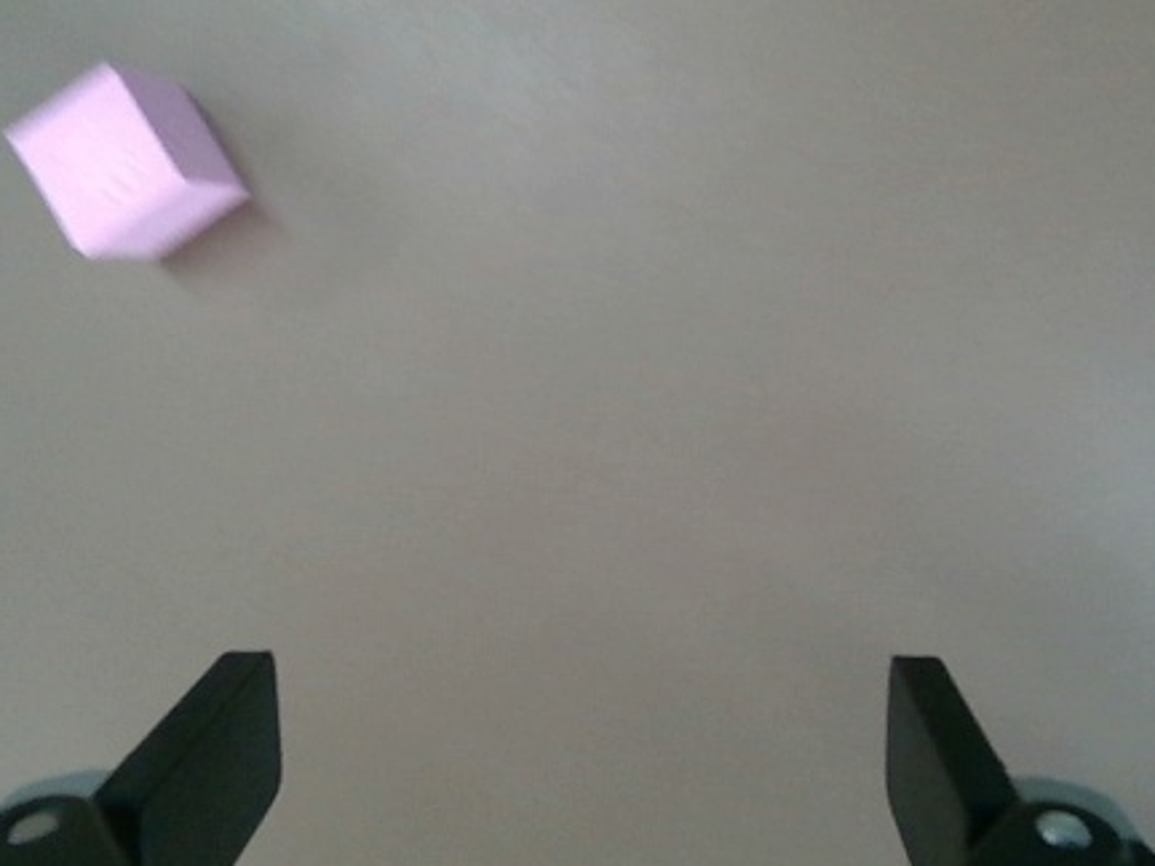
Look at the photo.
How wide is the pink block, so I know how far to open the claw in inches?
Roughly 3.1 inches.

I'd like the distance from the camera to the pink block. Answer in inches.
Approximately 18.1 inches.

